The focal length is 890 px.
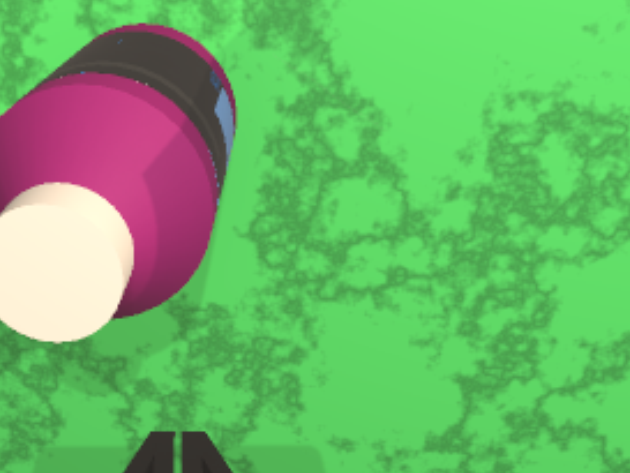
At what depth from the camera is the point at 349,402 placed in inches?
12.89

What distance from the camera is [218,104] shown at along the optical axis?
24.8cm

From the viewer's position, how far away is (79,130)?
0.612 feet

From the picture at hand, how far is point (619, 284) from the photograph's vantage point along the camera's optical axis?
0.312 m

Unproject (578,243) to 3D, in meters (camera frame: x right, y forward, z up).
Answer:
(0.084, 0.306, -0.003)

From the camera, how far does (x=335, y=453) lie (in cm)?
33.6

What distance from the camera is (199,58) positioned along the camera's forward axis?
261mm

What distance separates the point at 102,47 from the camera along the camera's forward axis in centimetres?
23.8

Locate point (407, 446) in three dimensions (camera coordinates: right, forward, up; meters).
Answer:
(0.034, 0.335, -0.079)

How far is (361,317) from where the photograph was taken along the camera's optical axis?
315 mm
